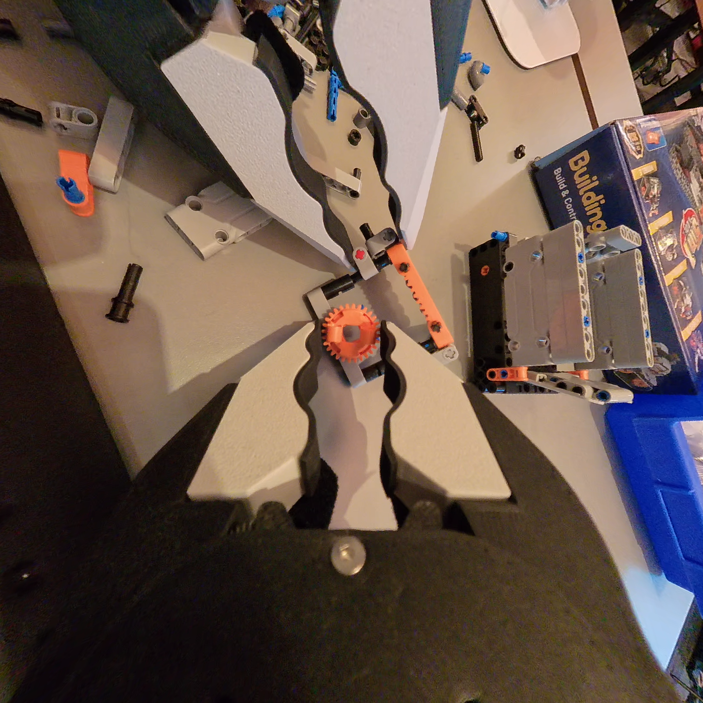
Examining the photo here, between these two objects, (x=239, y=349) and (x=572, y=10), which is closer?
(x=239, y=349)

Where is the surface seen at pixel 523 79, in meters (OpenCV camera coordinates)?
(0.163, -0.258, 0.280)

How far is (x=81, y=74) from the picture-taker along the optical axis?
12.1 centimetres

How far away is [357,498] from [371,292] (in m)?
0.12

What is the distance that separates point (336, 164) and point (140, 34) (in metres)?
0.12

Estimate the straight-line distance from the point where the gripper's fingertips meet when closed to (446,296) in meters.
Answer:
0.09

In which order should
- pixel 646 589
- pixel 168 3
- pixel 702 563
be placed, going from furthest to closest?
1. pixel 646 589
2. pixel 702 563
3. pixel 168 3

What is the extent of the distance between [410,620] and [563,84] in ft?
1.57

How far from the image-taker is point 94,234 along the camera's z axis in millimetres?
117

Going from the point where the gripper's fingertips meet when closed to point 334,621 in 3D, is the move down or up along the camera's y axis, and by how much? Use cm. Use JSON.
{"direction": "down", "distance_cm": 5.4}

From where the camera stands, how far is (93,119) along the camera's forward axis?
11.7 centimetres

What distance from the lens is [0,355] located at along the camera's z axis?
90 millimetres

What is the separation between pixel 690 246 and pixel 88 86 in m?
0.43

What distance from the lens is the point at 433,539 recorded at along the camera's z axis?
5.2 cm

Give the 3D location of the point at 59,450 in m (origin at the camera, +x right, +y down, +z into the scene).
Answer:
(-0.093, 0.032, 0.094)

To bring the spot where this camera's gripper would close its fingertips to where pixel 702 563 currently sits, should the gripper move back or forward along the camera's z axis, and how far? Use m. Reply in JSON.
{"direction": "forward", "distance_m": 0.093}

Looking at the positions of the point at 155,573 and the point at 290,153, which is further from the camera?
the point at 290,153

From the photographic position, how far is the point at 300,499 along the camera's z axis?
13.8cm

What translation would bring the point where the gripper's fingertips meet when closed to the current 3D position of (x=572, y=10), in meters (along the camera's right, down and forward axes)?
(0.257, -0.383, 0.192)

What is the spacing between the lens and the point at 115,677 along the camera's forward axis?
38 millimetres

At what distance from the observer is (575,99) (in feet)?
1.06

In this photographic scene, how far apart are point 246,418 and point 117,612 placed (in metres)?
0.04

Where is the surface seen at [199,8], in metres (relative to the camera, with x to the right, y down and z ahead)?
(-0.035, -0.079, 0.068)

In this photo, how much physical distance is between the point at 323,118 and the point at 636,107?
0.51 metres

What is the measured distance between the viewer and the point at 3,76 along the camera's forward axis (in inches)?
4.32

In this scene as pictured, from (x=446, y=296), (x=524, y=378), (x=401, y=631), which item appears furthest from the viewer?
(x=446, y=296)
